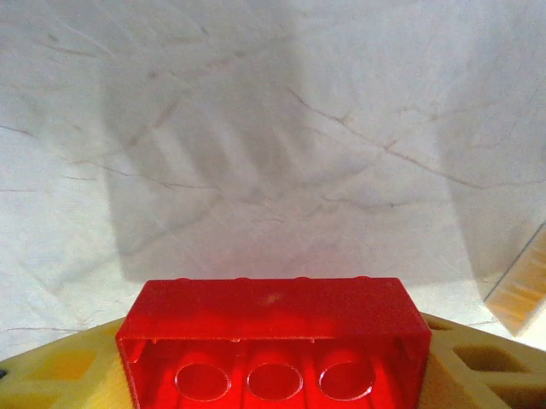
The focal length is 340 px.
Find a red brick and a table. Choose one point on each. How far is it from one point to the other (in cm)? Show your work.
Red brick: pixel (273, 311), depth ≈ 7.4 cm
Table: pixel (256, 128), depth ≈ 8.9 cm
Gap in the image plane ≈ 4.4 cm
Depth gap = 8.9 - 7.4 = 1.5 cm
Straight-line distance = sqrt(gap in the image plane^2 + depth gap^2) = sqrt(4.4^2 + 1.5^2) = 4.6 cm
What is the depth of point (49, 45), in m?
0.082
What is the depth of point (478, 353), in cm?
7.1
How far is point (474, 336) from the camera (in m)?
0.073
